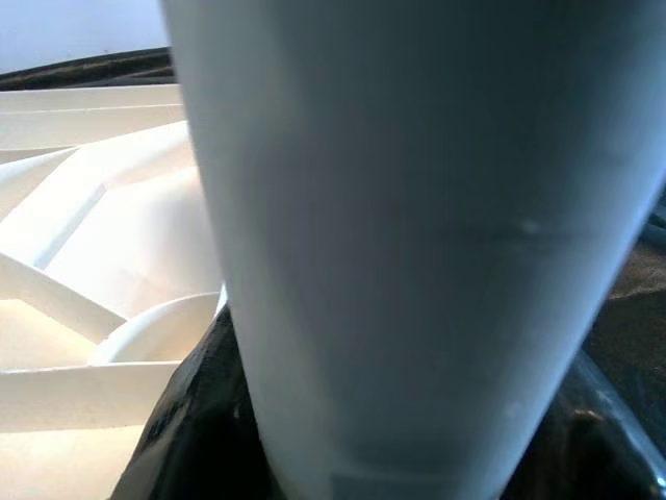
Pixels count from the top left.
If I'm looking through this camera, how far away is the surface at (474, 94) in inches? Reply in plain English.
Its depth is about 1.7 inches.
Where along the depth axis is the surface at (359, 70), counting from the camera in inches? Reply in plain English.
Approximately 1.7 inches.
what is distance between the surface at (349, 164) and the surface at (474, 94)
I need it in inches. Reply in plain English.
Straight line: 0.6 inches.
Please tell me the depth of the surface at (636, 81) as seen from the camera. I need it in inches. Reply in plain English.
It's 1.8 inches away.
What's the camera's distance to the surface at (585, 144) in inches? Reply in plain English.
Roughly 1.9 inches from the viewpoint.
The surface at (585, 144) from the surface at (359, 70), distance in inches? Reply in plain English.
1.1 inches
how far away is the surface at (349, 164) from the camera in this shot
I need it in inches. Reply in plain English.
Roughly 1.9 inches.
